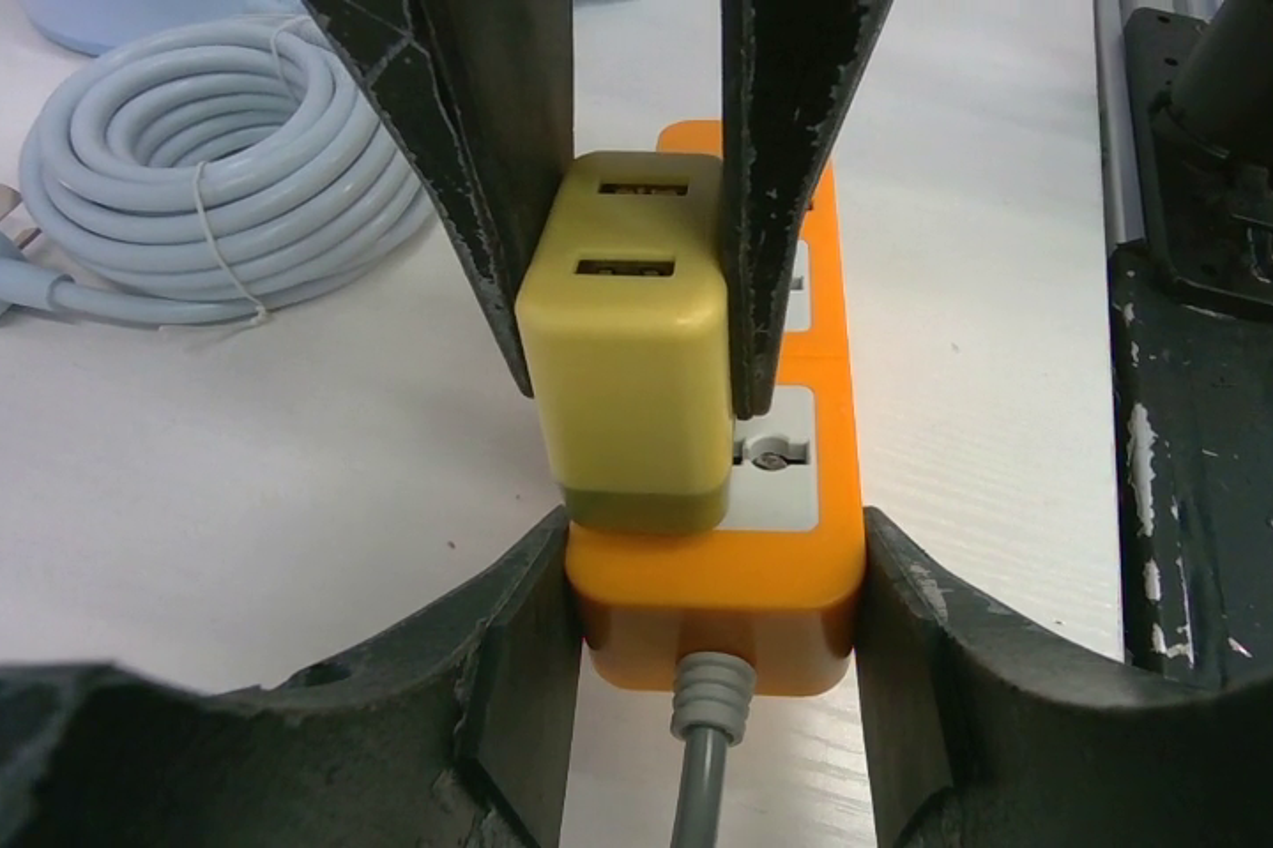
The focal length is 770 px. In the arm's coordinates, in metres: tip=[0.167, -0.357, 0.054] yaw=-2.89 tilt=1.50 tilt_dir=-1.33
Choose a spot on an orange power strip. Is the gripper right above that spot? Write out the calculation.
Orange power strip: pixel (713, 601)
Going straight down, the gripper lands at: (722, 521)
Offset right in the image ≈ -0.003 m
Offset up in the image ≈ -0.027 m
Image right, in the arm's axes = (cos(yaw), sin(yaw)) = (cos(-2.89), sin(-2.89)) = (-0.969, -0.249)
Image up, in the arm's axes = (-sin(yaw), cos(yaw)) = (0.249, -0.969)
Move = offset right × image right + offset up × image up = -0.003 × (-0.969, -0.249) + (-0.027) × (0.249, -0.969) = (-0.004, 0.027) m
Goal = tip + move = (0.167, -0.357) + (-0.004, 0.027) = (0.163, -0.330) m
Distance to move = √((-0.004)² + 0.027²) = 0.027 m
Lined up (within 0.02 m)? 0.027 ≥ 0.02, so no
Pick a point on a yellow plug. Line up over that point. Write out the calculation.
Yellow plug: pixel (633, 382)
Going straight down, the gripper lands at: (722, 521)
Offset right in the image ≈ -0.014 m
Offset up in the image ≈ -0.013 m (measured parallel to the ground, though from here the point appears above the landing spot)
Image right, in the arm's axes = (cos(yaw), sin(yaw)) = (cos(-2.89), sin(-2.89)) = (-0.969, -0.249)
Image up, in the arm's axes = (-sin(yaw), cos(yaw)) = (0.249, -0.969)
Move = offset right × image right + offset up × image up = -0.014 × (-0.969, -0.249) + (-0.013) × (0.249, -0.969) = (0.010, 0.016) m
Goal = tip + move = (0.167, -0.357) + (0.010, 0.016) = (0.177, -0.341) m
Distance to move = √(0.010² + 0.016²) = 0.019 m
Lined up already (within 0.02 m)? 0.019 < 0.02, so yes
